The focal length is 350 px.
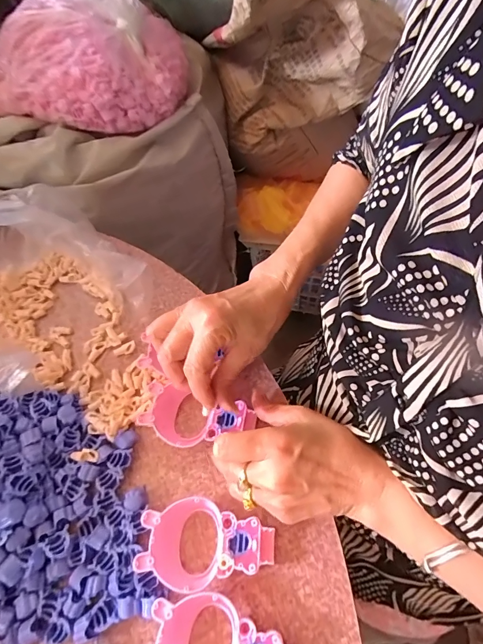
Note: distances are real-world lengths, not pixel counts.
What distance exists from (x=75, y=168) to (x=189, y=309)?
1.155ft

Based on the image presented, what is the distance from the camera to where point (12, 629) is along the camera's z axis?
0.902 feet

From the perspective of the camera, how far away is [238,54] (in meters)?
0.729

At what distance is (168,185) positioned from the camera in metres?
0.571

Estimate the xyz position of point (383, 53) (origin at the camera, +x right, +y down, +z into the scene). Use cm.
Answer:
(23.2, -43.8, 54.1)

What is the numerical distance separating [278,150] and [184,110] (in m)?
0.219

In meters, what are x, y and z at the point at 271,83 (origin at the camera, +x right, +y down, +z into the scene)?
(0.060, -0.471, 0.672)

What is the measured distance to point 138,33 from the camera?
548 mm

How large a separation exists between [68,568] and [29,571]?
2.6cm

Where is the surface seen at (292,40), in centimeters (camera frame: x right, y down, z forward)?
(9.4, -51.3, 61.5)

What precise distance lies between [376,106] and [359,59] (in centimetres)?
35.2

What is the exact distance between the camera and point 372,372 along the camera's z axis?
0.237 m

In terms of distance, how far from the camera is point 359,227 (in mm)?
265

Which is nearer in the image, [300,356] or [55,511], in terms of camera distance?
[55,511]

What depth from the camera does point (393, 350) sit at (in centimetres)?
21.6

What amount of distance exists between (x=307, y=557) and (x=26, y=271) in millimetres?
432

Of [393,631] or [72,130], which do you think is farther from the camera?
[72,130]

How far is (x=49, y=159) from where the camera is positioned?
0.492 meters

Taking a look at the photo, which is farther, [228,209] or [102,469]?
[228,209]

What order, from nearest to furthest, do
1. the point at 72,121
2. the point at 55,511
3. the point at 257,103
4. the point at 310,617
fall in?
the point at 310,617 < the point at 55,511 < the point at 72,121 < the point at 257,103

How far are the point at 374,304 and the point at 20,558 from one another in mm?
324

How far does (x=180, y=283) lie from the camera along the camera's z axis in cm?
43.1

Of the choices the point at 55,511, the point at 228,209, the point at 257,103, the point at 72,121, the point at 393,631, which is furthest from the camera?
the point at 228,209
